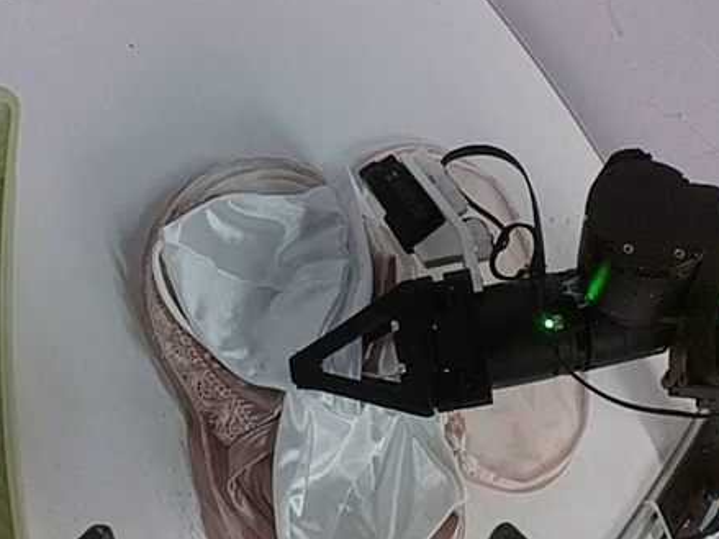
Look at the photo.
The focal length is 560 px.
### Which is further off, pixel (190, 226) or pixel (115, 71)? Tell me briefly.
The more distant is pixel (115, 71).

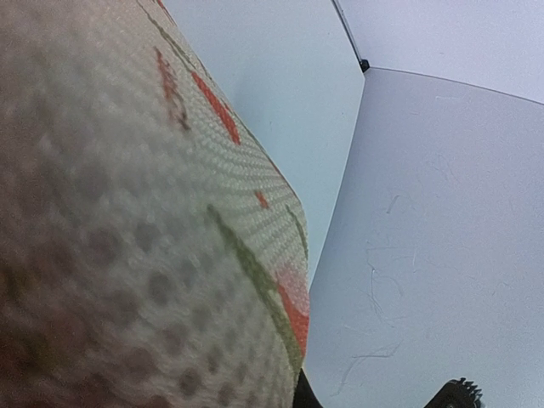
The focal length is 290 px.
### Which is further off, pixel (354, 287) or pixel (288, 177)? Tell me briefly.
The more distant is pixel (354, 287).

